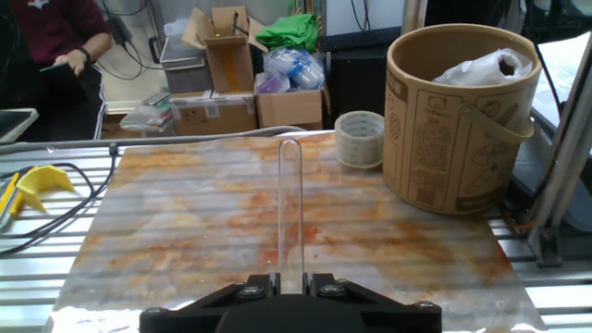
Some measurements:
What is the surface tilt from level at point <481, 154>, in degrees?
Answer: 86
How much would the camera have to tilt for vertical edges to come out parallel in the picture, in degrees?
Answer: 38
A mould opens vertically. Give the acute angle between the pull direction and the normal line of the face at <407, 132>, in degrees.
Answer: 86
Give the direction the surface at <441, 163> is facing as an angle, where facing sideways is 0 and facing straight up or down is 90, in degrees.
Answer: 3
